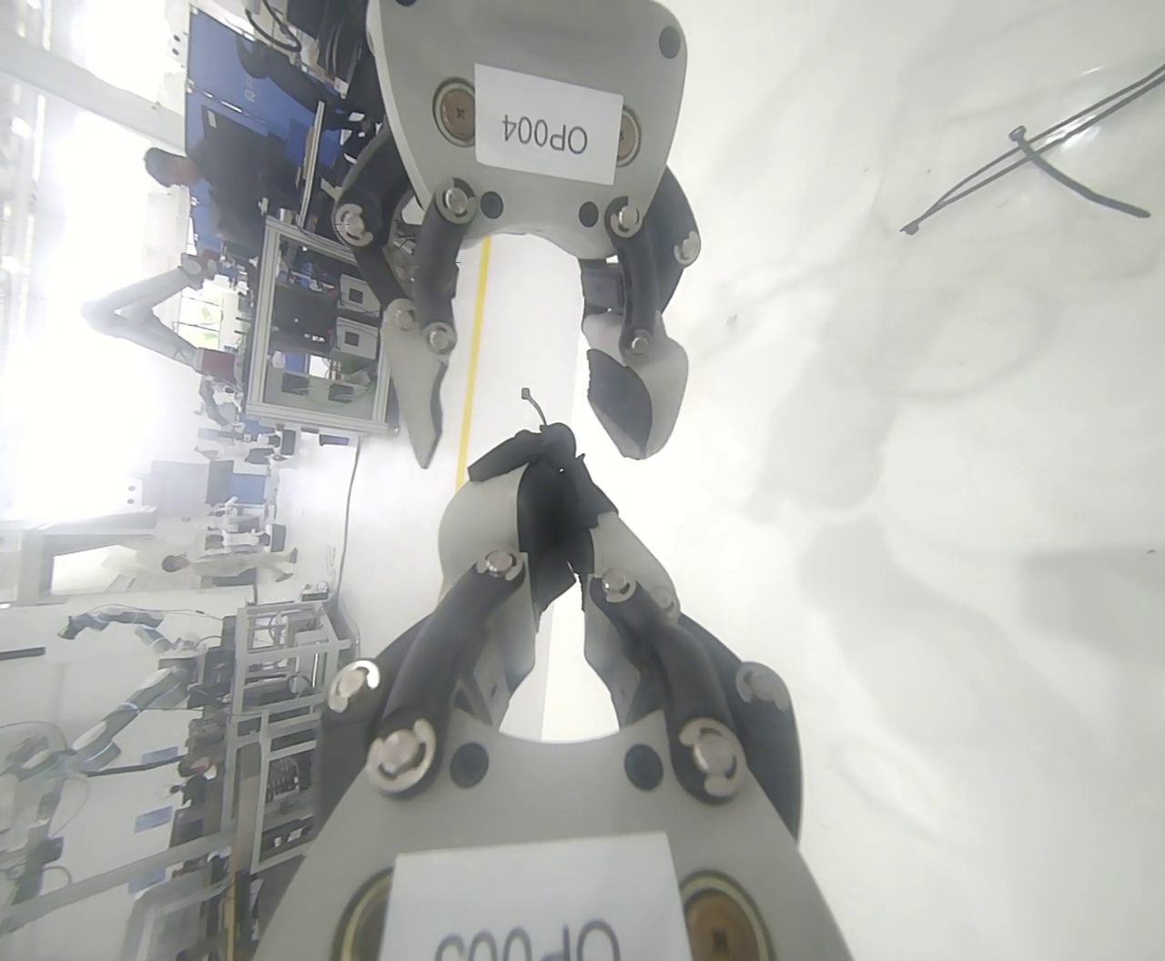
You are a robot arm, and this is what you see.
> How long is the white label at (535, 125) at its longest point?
roughly 0.035 m
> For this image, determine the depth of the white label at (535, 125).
roughly 0.096 m
